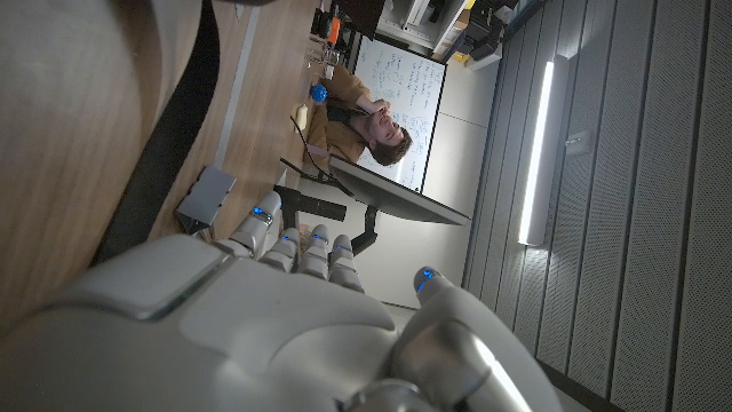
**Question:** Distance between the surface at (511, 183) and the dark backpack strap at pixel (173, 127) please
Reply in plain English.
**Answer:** The distance of the surface at (511, 183) from the dark backpack strap at pixel (173, 127) is about 2.31 m.

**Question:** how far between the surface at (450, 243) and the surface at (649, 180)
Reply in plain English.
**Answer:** The straight-line distance between the surface at (450, 243) and the surface at (649, 180) is 1.39 m.

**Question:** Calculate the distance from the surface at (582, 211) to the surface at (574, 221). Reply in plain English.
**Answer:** distance from the surface at (582, 211) to the surface at (574, 221) is roughly 0.07 m

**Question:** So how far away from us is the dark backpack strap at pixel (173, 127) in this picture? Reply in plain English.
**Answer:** In this image, the depth of the dark backpack strap at pixel (173, 127) is roughly 0.14 m.

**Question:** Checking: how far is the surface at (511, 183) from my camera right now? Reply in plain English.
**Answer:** The picture puts the surface at (511, 183) at a depth of 2.04 m.

